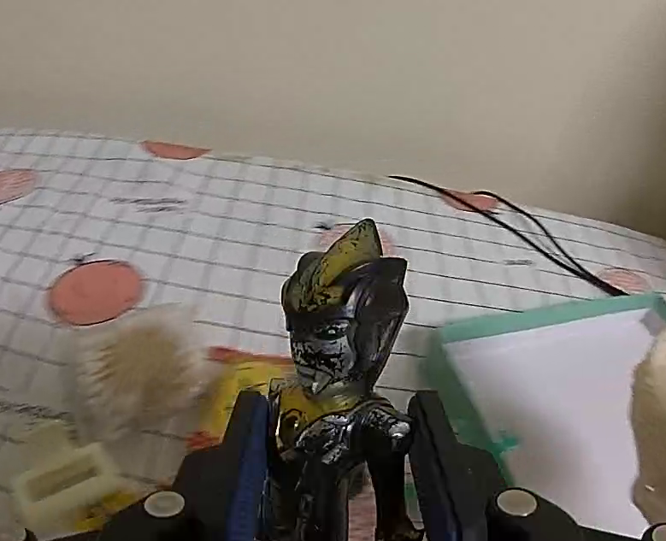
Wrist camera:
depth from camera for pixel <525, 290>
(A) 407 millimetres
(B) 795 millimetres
(A) 407 millimetres
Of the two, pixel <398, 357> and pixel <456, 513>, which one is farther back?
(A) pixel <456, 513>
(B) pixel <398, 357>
(B) pixel <398, 357>
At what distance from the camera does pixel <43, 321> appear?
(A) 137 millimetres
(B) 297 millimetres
(B) 297 millimetres
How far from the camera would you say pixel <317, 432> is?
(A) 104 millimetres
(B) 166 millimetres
(A) 104 millimetres
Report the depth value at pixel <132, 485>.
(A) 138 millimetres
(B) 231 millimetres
(B) 231 millimetres
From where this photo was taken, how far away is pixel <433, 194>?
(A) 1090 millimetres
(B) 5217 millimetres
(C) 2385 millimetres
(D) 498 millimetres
(D) 498 millimetres
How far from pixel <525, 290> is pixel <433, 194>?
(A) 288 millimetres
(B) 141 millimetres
(B) 141 millimetres
